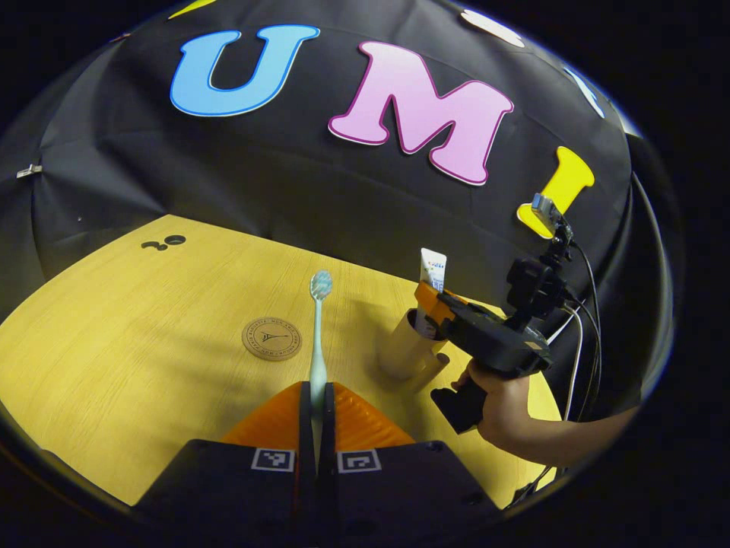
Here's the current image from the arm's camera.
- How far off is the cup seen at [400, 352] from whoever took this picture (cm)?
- I'd estimate 32.9 cm.
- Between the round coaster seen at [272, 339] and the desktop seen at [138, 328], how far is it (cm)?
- Straight line: 20.5 cm.
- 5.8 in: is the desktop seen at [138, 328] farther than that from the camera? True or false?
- true
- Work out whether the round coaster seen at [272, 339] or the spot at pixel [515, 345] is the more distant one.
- Farther: the round coaster seen at [272, 339]
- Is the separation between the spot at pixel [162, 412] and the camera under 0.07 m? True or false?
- false
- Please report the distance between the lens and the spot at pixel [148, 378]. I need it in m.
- Depth: 0.174 m.
